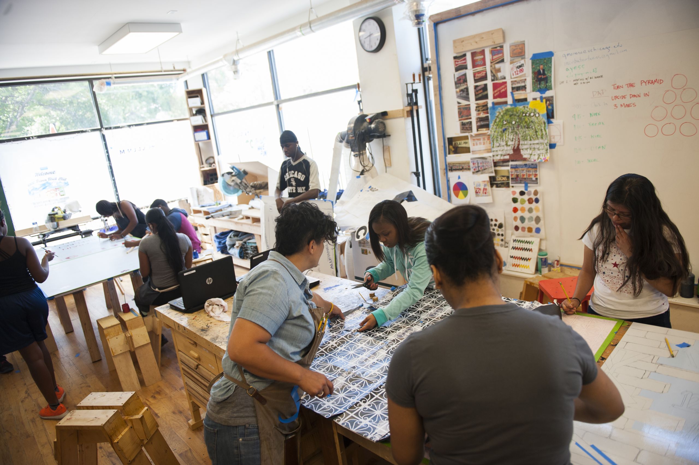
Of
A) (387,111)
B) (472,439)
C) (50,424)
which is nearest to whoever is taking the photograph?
(472,439)

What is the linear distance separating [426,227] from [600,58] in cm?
173

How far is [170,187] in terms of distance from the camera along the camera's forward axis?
25.1ft

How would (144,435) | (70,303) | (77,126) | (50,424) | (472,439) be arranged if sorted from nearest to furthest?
(472,439), (144,435), (50,424), (70,303), (77,126)

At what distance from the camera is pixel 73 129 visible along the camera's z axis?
257 inches

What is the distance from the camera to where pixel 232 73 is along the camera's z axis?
6012 millimetres

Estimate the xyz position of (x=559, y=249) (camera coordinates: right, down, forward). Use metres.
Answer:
(1.63, 0.13, 3.32)

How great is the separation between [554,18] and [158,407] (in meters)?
3.88

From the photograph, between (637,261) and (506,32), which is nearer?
(637,261)

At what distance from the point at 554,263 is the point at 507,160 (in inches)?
34.6

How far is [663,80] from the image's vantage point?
260cm

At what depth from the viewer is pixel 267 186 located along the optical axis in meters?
6.14

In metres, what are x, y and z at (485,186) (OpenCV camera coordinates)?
(1.13, -0.38, 3.56)

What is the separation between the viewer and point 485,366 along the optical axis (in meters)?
0.85

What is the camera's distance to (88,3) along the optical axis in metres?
3.83

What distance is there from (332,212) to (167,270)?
5.05ft

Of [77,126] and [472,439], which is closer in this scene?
[472,439]

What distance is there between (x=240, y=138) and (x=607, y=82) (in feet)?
18.2

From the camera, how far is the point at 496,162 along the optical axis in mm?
3455

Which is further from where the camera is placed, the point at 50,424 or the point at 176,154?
the point at 176,154

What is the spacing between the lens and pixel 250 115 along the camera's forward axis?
6.69 m

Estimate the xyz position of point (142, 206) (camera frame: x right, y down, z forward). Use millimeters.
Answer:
(-3533, -453, 7352)

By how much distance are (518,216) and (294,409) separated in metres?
2.59
